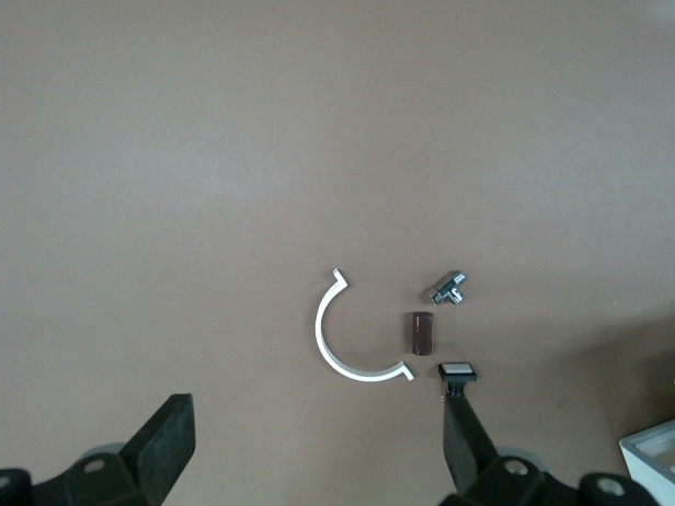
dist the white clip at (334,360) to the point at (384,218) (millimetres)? 224 millimetres
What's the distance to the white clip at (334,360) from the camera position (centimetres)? 62.9 centimetres
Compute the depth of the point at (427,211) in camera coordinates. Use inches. 24.8 inches
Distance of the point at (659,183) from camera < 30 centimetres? no
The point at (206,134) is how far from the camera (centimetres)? 62.0 centimetres
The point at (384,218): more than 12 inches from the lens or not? yes
